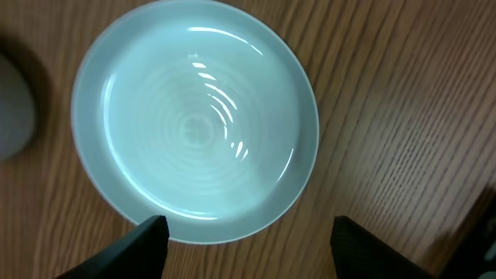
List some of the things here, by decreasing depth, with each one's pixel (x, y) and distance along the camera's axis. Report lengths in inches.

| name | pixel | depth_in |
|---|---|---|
| light blue plate | [197, 115] | 8.0 |
| gray cup | [17, 111] | 7.5 |

